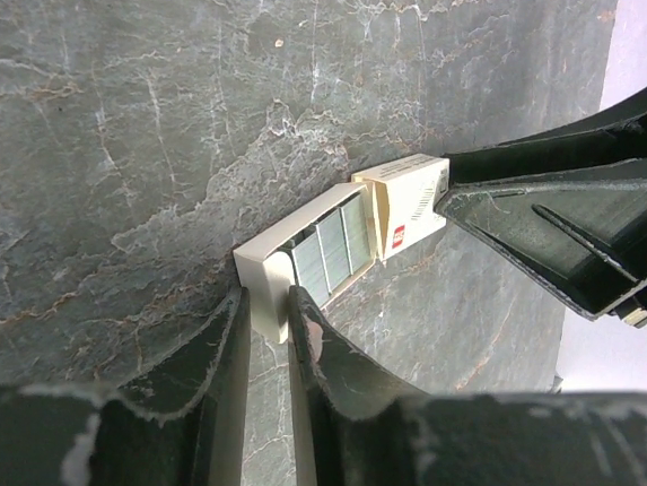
Input: What's the distance from my viewpoint to the spot at (401,326)?
Output: 24.5 centimetres.
Input: I wonder if the spot at (514,241) is further away from the camera than the spot at (228,422). True or false?
Output: True.
Input: Compare the depth of the spot at (213,473) and the spot at (154,1). Which is farther?
Output: The spot at (154,1).
Input: Distance of the spot at (181,67) from the lens?
Output: 11.9 centimetres.
Input: What's the z-distance of the spot at (36,320) from the camera?
Output: 10.1 centimetres.
